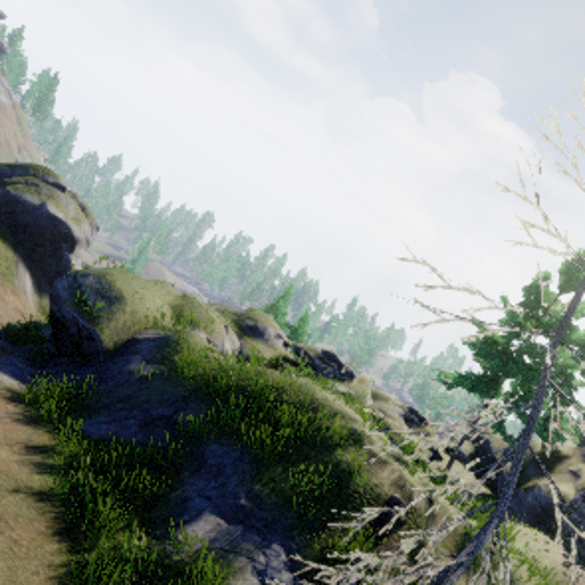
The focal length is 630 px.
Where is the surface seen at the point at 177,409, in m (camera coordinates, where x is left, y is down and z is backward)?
(2.52, 2.70, -14.83)

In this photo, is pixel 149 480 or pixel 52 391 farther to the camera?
pixel 52 391

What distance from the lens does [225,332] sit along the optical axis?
81.3 feet

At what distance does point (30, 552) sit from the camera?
938 centimetres

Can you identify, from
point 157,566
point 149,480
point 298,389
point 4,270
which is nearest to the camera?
point 157,566

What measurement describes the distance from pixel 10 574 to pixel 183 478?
3.96 metres

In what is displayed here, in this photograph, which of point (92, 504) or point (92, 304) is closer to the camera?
point (92, 504)

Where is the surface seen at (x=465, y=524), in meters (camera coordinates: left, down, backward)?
(-4.06, 5.43, -14.20)

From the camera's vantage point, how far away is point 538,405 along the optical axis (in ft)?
20.0

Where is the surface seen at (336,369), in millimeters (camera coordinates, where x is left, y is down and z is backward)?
(-2038, 3434, -27603)

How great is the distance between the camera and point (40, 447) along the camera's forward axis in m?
13.0

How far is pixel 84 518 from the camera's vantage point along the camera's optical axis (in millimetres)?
10886

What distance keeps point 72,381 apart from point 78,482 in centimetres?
613

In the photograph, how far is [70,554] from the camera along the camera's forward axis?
32.0ft

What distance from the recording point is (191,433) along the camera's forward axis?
44.7 feet

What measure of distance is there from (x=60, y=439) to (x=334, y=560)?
19.9 feet

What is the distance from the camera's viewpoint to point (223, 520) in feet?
36.4

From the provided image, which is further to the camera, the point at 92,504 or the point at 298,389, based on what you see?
the point at 298,389

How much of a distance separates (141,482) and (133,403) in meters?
3.31

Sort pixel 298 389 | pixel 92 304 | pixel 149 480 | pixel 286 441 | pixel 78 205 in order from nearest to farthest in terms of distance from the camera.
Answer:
pixel 149 480
pixel 286 441
pixel 298 389
pixel 92 304
pixel 78 205

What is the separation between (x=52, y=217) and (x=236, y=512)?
2713 centimetres

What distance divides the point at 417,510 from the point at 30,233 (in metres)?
28.4

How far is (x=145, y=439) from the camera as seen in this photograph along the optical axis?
45.4ft
